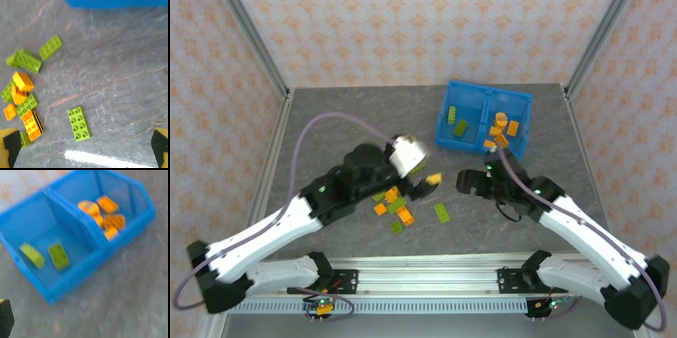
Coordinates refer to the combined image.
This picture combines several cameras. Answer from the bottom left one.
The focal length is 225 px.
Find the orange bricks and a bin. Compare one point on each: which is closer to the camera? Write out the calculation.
Orange bricks: at (108, 204), depth ≈ 61.0 cm
Bin: at (74, 281), depth ≈ 44.6 cm
Compare the depths: 44.6 < 61.0
Answer: bin
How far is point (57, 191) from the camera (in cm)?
58.7
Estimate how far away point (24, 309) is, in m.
0.461
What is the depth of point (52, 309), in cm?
45.1
